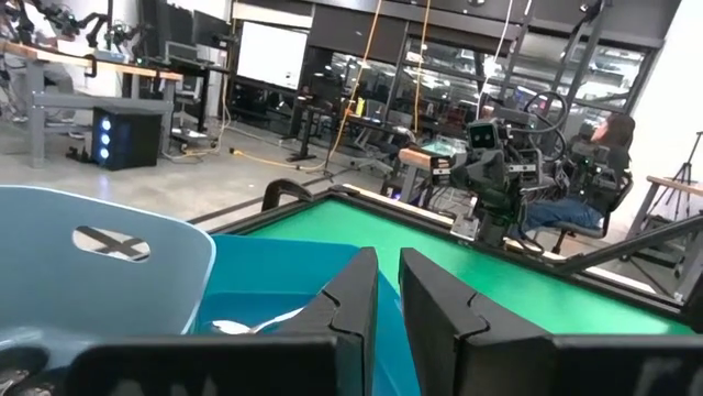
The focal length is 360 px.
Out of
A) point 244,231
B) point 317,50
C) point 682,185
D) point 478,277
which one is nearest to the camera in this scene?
point 244,231

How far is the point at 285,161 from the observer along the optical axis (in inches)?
166.87

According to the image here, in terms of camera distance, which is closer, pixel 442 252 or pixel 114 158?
pixel 442 252

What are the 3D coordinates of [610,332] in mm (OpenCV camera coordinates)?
(387, 199, 534)

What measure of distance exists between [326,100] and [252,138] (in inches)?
61.72

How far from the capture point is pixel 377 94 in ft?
15.018

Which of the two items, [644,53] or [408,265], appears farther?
[644,53]

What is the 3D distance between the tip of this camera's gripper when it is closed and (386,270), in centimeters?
45.2

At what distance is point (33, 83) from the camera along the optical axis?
7.639 ft

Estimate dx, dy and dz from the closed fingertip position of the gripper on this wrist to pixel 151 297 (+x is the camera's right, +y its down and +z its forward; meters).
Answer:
(-0.157, 0.050, 0.145)

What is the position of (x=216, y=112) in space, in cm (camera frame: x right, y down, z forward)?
(-191.4, -122.6, 491.4)

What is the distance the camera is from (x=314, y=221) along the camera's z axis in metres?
0.671

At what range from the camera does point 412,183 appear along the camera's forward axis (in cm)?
213.8

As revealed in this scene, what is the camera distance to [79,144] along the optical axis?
2.890m

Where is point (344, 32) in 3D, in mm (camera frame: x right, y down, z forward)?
(-141, -2213, 4652)

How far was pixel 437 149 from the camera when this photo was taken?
87.01 inches

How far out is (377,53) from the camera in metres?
4.574

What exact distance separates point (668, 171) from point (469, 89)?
7.676ft

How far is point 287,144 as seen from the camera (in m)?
4.960

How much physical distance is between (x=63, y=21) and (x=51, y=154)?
38.76 inches

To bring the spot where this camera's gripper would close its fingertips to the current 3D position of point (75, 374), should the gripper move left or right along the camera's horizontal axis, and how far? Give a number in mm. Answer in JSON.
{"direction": "left", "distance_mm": 40}

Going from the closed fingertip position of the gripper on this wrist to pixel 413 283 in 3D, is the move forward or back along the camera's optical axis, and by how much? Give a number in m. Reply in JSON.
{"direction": "back", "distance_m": 0.024}

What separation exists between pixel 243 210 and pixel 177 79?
57.71 inches

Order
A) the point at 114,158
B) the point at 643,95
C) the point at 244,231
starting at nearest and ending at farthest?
the point at 244,231
the point at 114,158
the point at 643,95

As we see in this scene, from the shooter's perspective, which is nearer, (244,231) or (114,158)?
(244,231)

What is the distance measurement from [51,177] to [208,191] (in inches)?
38.66

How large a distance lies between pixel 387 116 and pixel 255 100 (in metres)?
2.276
